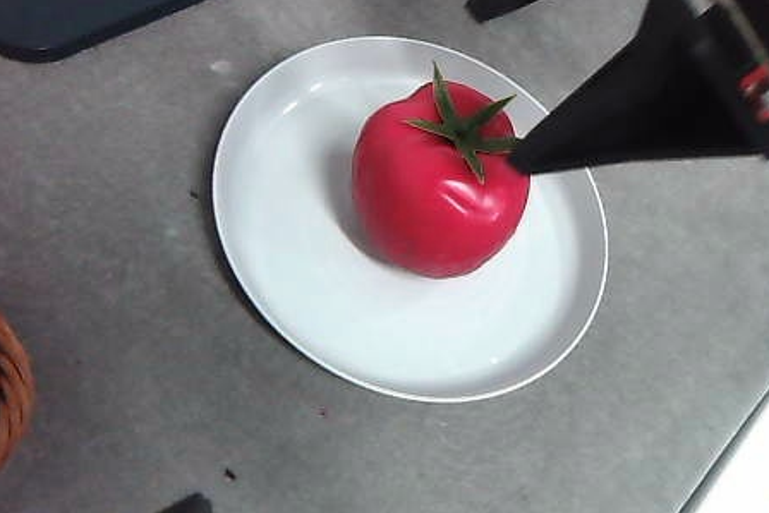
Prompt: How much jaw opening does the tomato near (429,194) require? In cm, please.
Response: 7.5

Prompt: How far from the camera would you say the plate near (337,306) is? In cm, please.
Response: 34.2

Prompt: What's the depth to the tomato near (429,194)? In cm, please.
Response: 31.2

